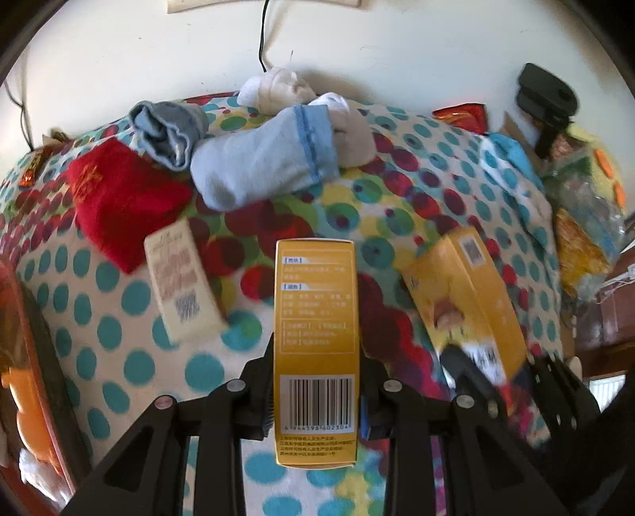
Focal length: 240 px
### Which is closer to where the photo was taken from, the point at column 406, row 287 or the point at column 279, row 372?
The point at column 279, row 372

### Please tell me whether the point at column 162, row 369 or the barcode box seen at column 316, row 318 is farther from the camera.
The point at column 162, row 369

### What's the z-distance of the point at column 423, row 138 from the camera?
21.5 cm

